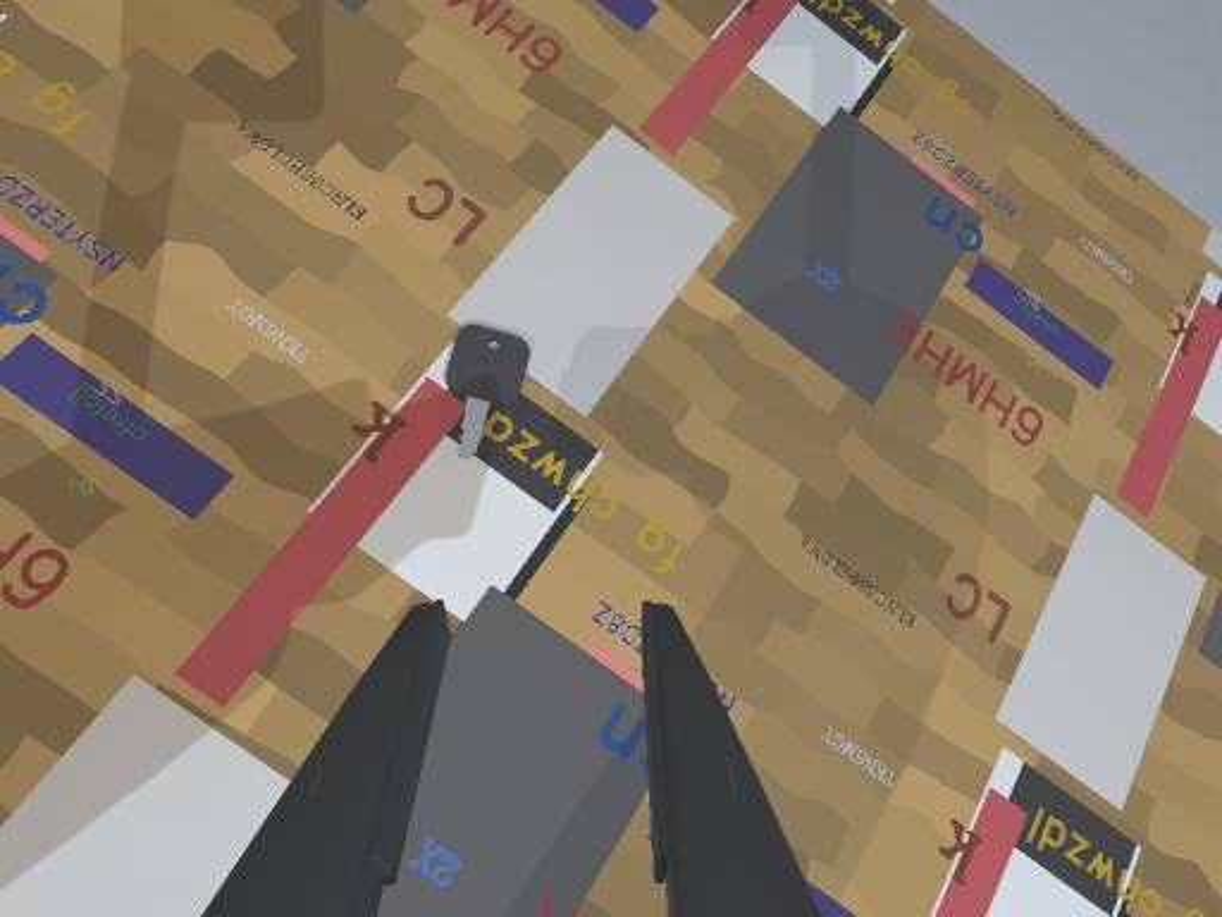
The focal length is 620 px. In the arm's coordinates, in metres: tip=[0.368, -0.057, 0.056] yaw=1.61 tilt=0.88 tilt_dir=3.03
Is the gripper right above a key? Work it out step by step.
Key: pixel (485, 376)
Spot straight below the gripper: (520, 601)
Error right in the picture ≈ -0.014 m
Error up in the picture ≈ 0.075 m
Picture right, in the arm's axes = (cos(yaw), sin(yaw)) = (cos(1.61), sin(1.61)) = (-0.039, 0.999)
Picture up, in the arm's axes = (-sin(yaw), cos(yaw)) = (-0.999, -0.039)
Move = error right × picture right + error up × picture up = -0.014 × (-0.039, 0.999) + 0.075 × (-0.999, -0.039) = (-0.074, -0.017) m
New position = tip + move = (0.368, -0.057) + (-0.074, -0.017) = (0.294, -0.074) m
Length of the move = √((-0.074)² + (-0.017)²) = 0.076 m
Lined up (within 0.02 m)? 0.076 ≥ 0.02, so no
